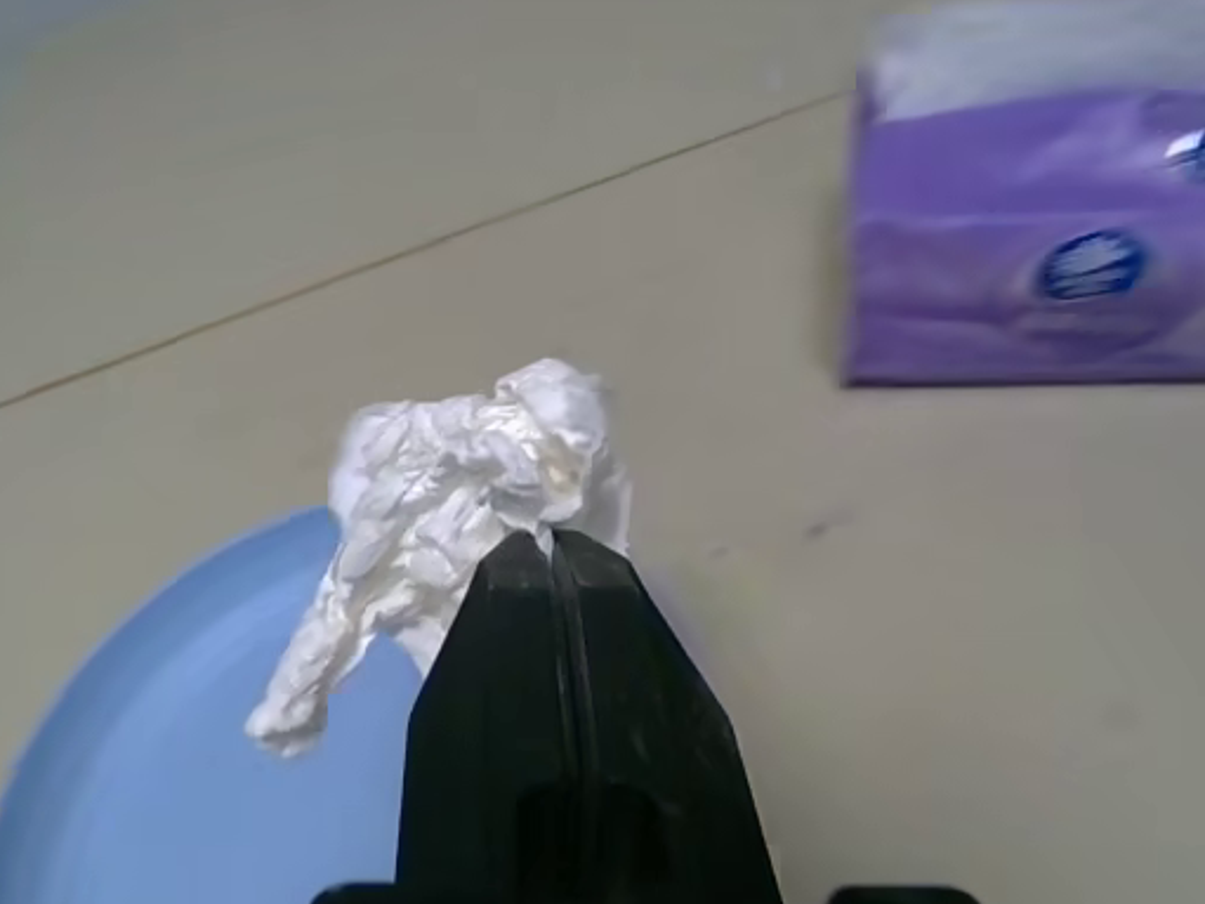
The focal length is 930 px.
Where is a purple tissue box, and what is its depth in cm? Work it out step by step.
Position in the image: (1041, 239)
Opposite edges: (1038, 100), (1038, 381)
Size in the image = 381 − 100 = 281 px
Actual size ≈ 7.7 cm
Distance = focal length × actual size / size in the image = 930 × 7.7 / 281 = 25.5 cm
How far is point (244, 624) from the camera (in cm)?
28.5
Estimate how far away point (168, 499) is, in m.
0.359
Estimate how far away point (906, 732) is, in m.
0.221
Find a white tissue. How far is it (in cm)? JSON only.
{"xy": [435, 480], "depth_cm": 12.9}
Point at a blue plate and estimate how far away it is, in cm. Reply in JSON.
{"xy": [161, 853], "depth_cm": 24.5}
